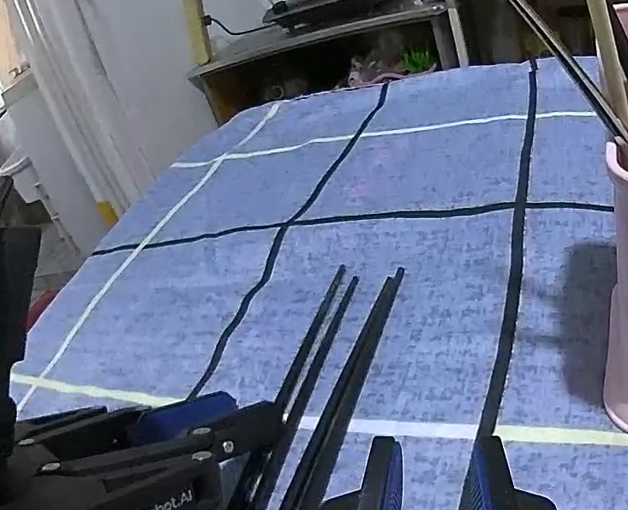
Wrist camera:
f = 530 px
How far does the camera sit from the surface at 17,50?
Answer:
89.0 in
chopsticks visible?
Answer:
Yes
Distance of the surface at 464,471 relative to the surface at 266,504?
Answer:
3.4 in
